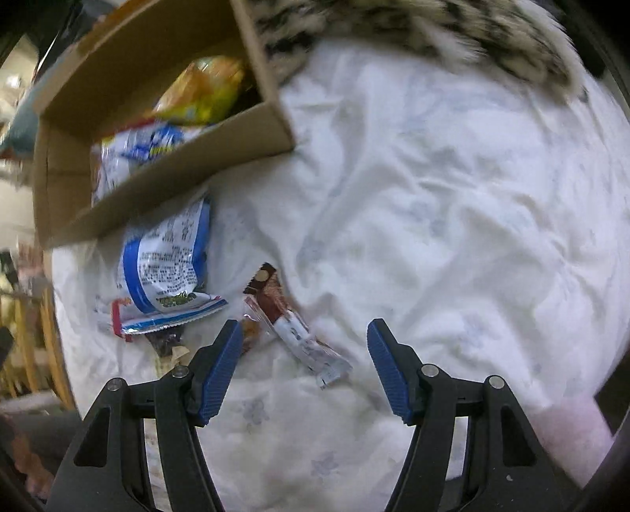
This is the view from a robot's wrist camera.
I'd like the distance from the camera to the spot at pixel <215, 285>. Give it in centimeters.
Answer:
18.1 centimeters
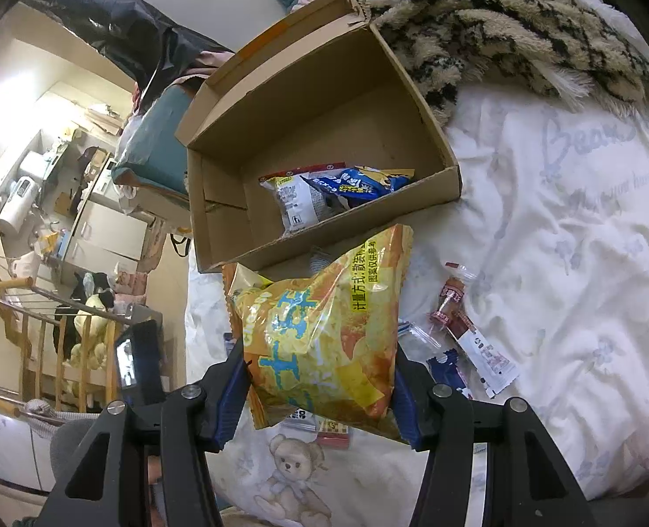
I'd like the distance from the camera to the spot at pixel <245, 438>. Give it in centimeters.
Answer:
27.6 centimeters
